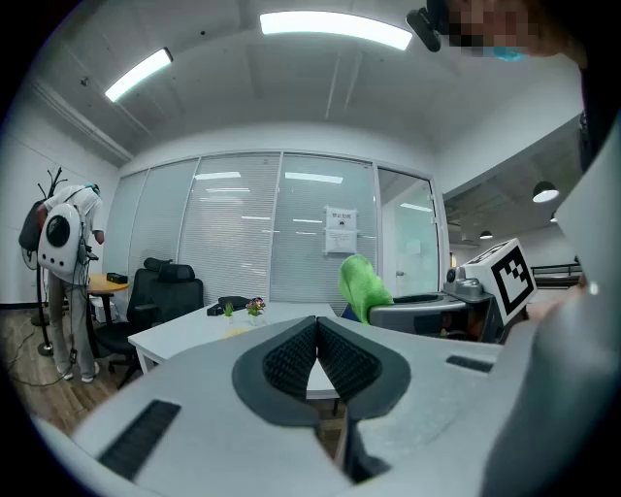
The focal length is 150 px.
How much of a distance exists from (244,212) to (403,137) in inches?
96.36

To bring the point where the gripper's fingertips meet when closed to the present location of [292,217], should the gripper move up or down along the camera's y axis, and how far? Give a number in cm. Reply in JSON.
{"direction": "up", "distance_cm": 33.6}

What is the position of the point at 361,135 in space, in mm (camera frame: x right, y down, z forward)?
(648, -1480, 1622)

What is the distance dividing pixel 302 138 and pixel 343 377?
6.696 feet

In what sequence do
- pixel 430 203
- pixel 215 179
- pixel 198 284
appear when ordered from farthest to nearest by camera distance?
1. pixel 430 203
2. pixel 215 179
3. pixel 198 284

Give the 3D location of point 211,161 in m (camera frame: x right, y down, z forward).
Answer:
(-1.259, -1.050, 1.446)

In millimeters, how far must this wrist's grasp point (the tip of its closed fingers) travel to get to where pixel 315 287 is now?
1300

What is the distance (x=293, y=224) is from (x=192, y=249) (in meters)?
1.134

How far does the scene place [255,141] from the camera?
1.502 m

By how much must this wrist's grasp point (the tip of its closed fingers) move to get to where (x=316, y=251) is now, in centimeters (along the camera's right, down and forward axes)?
(3.1, 0.1, 129.6)

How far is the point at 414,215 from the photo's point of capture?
161.8 cm

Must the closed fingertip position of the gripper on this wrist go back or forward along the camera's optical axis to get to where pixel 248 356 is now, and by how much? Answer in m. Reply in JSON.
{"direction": "back", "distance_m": 0.056}

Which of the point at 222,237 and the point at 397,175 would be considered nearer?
the point at 222,237

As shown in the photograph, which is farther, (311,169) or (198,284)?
(311,169)

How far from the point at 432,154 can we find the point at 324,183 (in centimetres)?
193.5

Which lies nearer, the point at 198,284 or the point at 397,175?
the point at 198,284

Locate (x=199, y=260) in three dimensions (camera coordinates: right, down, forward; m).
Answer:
(-1.187, 0.151, 1.305)

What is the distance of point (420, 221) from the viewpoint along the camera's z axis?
1613 mm

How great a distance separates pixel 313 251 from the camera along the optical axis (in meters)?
1.404

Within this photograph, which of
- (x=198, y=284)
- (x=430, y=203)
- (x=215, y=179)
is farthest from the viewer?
(x=430, y=203)

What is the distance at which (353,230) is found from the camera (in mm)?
1437

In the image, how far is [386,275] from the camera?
57.40 inches

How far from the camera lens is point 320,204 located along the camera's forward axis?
1.463 meters

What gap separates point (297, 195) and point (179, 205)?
56.12 inches

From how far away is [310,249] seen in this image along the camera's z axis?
55.32 inches

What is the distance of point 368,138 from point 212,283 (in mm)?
2551

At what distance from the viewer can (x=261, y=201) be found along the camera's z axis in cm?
142.5
